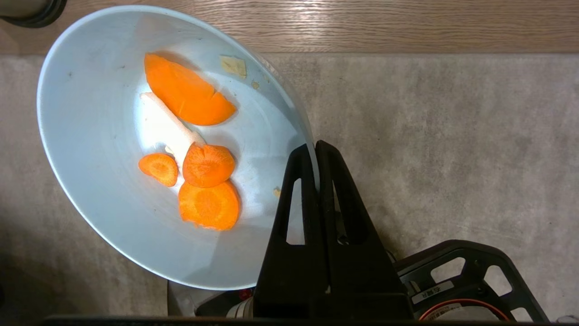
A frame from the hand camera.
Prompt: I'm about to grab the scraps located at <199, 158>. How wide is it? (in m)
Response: 0.024 metres

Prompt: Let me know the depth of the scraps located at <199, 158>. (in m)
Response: 0.140 metres

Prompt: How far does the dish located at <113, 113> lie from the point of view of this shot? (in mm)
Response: 139 millimetres

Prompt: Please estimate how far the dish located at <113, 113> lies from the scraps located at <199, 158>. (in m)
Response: 0.046 metres

